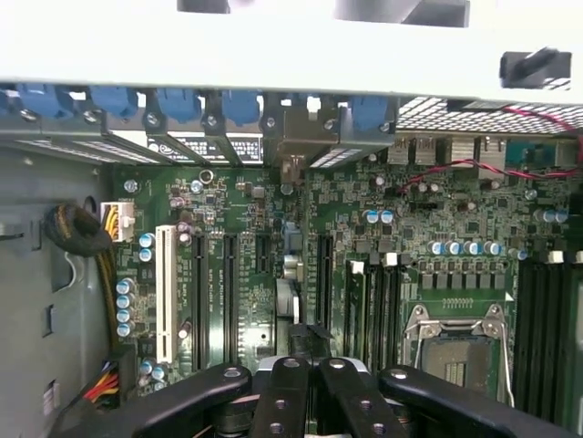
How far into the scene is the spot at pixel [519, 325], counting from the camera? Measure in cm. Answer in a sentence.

In this image, the depth of the spot at pixel [519, 325] is roughly 25.1 cm.

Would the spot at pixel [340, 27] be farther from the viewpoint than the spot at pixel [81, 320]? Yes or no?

no

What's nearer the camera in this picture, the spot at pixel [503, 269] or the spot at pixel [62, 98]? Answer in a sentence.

Between the spot at pixel [62, 98] and the spot at pixel [503, 269], the nearer to the camera turns out to be the spot at pixel [62, 98].

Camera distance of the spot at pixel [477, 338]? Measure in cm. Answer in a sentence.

From the lens, the spot at pixel [477, 338] is about 24.9 cm away.

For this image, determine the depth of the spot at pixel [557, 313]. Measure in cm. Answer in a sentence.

The spot at pixel [557, 313] is at a depth of 25.0 cm.

